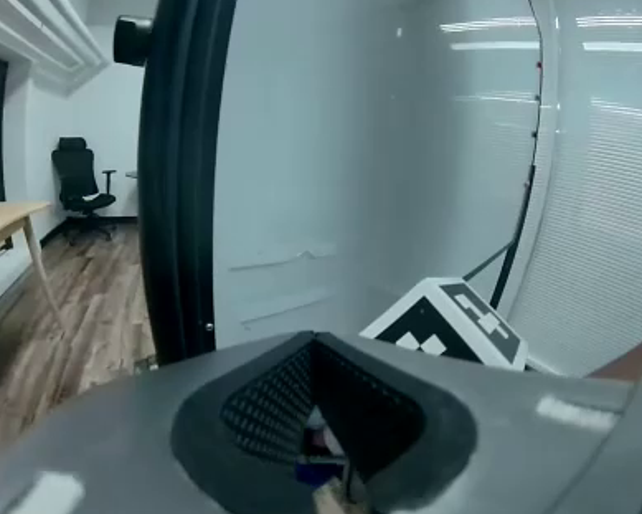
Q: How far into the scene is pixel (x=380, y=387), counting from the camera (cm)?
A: ~7.6 cm
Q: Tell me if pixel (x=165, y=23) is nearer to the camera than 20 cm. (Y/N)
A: Y
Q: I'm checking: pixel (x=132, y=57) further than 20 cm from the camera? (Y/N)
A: N
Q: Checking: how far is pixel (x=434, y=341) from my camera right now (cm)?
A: ~12.4 cm
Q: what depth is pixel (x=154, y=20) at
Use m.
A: ~0.062 m
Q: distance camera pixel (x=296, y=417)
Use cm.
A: ~10.0 cm
